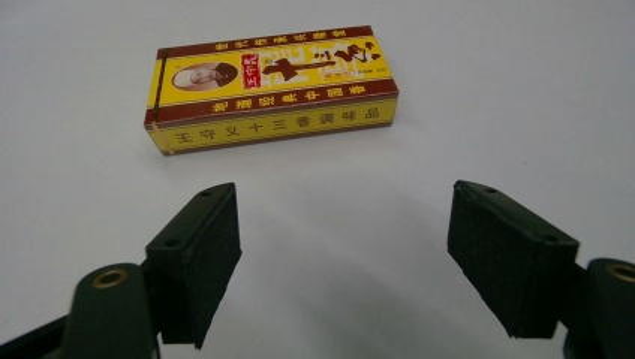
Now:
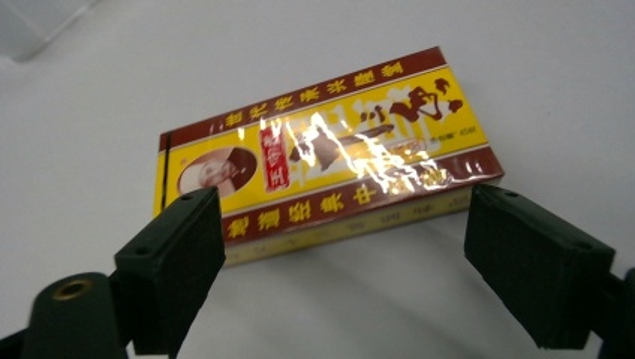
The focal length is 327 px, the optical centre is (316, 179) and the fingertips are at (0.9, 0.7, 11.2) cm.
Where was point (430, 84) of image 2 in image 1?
[362, 44]
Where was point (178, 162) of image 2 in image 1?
[174, 67]
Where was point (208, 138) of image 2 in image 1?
[199, 55]
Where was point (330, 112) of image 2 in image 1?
[293, 50]
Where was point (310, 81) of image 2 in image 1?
[280, 32]
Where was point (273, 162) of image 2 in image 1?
[250, 73]
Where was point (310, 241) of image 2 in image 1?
[270, 131]
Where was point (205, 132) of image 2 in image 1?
[197, 51]
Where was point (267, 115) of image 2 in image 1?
[247, 47]
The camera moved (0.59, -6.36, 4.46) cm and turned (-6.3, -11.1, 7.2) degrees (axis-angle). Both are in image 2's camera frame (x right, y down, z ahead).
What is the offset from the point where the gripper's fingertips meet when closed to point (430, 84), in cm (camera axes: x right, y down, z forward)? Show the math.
In image 1: (362, 44)
Lens distortion: small
Corrected for the turn = (362, 44) rotated by (6.3, 11.1, -7.2) degrees = (412, -17)
Parallax in y = -17 - 84 = -101 px
Pixels from centre = -17 - 179 = -196 px
Depth = (focal length * move down - pixels from centre * move ahead) / parallax = (327 * (-6.36) - (-196) * 4.46) / (-101) = (-2079.72 - (-874.16)) / (-101) = -1205.56 / (-101) = 11.9 cm
Right of the camera = (x - centre x) * depth / focal length = (430 - 316) * 11.9 / 327 = 4.1 cm
Down from the camera = (y - centre y) * depth / focal length = (84 - 179) * 11.9 / 327 = -3.5 cm
Offset = (right, down, depth) - fingertips = (4.1, -3.5, 11.9) - (0.9, 0.7, 11.2) = (3.2, -4.2, 0.7) cm
Between the fingers? no
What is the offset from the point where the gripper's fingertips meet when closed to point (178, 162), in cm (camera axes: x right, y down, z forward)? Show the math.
In image 1: (174, 67)
Lens distortion: small
Corrected for the turn = (174, 67) rotated by (6.3, 11.1, -7.2) degrees = (226, 49)
Parallax in y = 49 - 162 = -113 px
Pixels from centre = 49 - 179 = -130 px
Depth = (focal length * move down - pixels from centre * move ahead) / parallax = (327 * (-6.36) - (-130) * 4.46) / (-113) = (-2079.72 - (-579.8)) / (-113) = -1499.92 / (-113) = 13.3 cm
Right of the camera = (x - centre x) * depth / focal length = (178 - 316) * 13.3 / 327 = -5.6 cm
Down from the camera = (y - centre y) * depth / focal length = (162 - 179) * 13.3 / 327 = -0.7 cm
Offset = (right, down, depth) - fingertips = (-5.6, -0.7, 13.3) - (0.9, 0.7, 11.2) = (-6.5, -1.4, 2.1) cm
Between the fingers? no
